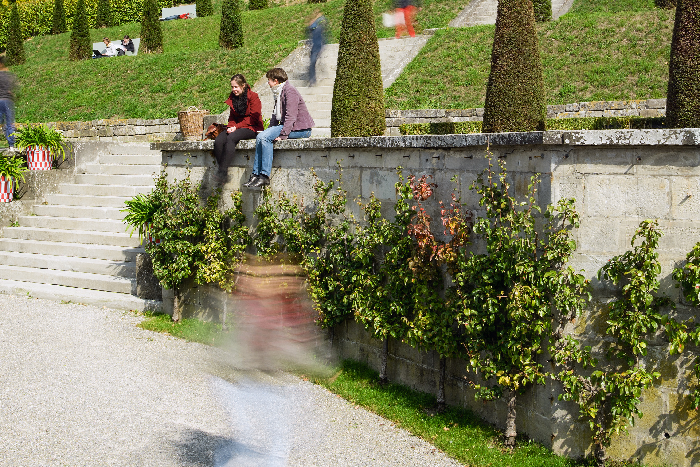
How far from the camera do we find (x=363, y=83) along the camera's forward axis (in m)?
12.3

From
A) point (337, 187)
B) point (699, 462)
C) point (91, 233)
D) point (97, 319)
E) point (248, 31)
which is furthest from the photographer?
point (248, 31)

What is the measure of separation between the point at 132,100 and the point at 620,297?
20.1 meters

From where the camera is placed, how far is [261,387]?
5.40 m

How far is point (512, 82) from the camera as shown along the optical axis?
1088cm

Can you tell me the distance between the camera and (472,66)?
2127 cm

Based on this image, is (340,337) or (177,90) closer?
(340,337)

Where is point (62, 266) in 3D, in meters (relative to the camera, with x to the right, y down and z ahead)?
(-4.27, 0.45, 12.67)

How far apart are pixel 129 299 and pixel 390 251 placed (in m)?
5.11

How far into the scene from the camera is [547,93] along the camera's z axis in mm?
18449

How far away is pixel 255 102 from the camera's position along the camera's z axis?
1001 cm

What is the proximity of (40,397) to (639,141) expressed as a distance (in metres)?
5.59

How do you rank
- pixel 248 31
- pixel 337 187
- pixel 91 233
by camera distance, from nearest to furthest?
1. pixel 337 187
2. pixel 91 233
3. pixel 248 31

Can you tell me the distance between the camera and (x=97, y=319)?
1072 centimetres

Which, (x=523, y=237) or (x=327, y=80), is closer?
(x=523, y=237)

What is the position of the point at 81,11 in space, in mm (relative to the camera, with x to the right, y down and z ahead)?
(-10350, -8562, 31900)

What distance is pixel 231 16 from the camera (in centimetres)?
2744

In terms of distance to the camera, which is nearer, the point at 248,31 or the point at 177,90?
the point at 177,90

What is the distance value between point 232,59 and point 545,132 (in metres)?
21.2

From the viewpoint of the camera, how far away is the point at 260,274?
5.26 meters

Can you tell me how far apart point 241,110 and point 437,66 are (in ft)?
41.6

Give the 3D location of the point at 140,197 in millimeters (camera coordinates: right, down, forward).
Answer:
(-2870, -513, 11595)

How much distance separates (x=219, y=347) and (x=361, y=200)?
3.10 metres
